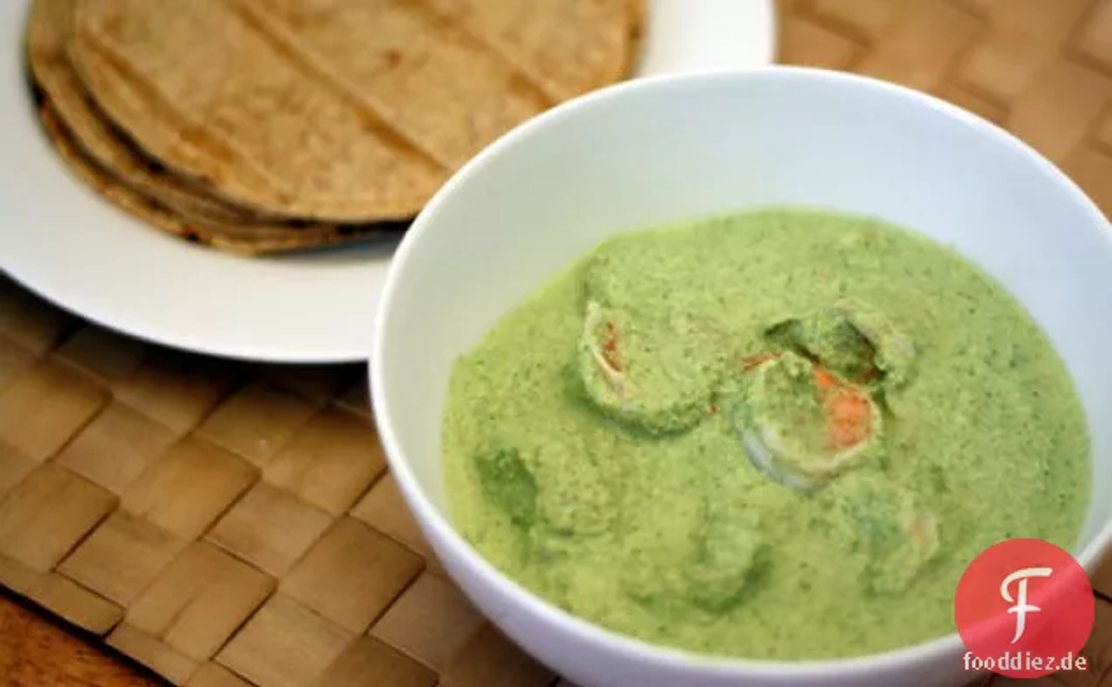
How big is the green sauce located at <684, 399> along its longest side?
a. 125 mm b. 457 mm c. 239 mm d. 873 mm
a.

What is the depth value of the green sauce located at <684, 399>?
a. 410 mm b. 284 mm
a.

